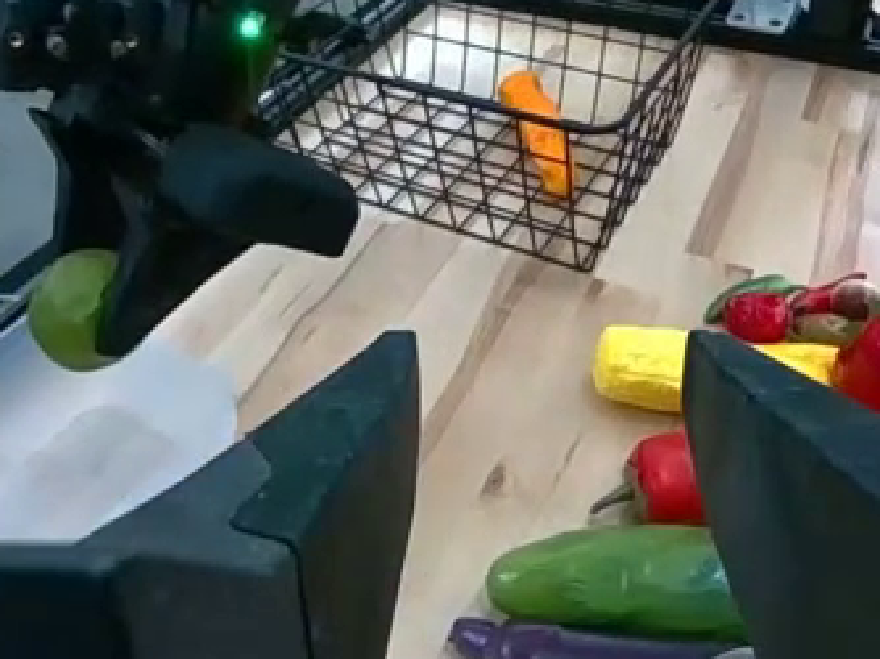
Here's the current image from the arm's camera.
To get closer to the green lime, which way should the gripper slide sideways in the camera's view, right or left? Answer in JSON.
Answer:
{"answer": "left"}
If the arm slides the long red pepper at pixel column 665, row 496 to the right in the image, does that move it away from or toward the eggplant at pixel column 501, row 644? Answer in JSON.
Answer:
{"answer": "away from"}
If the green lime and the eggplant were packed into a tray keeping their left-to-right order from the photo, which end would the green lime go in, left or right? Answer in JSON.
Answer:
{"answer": "left"}
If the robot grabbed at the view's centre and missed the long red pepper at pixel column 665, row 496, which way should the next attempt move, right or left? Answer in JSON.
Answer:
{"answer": "right"}
